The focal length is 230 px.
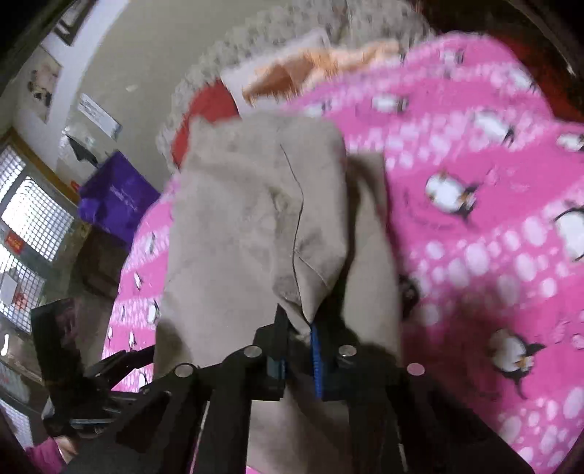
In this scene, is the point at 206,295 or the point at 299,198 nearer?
the point at 299,198

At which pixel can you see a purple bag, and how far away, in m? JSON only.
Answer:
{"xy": [117, 197], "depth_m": 0.589}

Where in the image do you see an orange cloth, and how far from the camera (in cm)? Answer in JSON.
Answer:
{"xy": [310, 69], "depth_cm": 44.6}

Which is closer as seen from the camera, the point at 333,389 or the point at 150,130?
the point at 333,389

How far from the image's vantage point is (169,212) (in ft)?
1.30

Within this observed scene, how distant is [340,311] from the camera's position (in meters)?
0.11

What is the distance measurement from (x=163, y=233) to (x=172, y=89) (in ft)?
3.55

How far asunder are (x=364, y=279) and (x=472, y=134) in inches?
7.23

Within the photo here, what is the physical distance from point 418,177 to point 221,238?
173 mm

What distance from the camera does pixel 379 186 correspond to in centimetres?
16.7

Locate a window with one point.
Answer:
[33, 215]

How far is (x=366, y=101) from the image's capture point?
0.22 metres

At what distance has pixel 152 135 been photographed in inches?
44.20

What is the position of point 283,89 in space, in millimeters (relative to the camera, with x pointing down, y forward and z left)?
(-453, 516, 33)

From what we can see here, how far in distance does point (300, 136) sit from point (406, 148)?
0.337ft

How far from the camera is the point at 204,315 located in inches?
6.32

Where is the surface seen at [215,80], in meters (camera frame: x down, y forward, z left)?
(-0.654, 0.642, 0.310)

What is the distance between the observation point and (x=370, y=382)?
64 mm

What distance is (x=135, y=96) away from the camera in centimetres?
86.7

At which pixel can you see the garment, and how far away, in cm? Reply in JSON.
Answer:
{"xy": [237, 237], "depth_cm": 16.3}

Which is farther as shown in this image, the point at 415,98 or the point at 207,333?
the point at 415,98
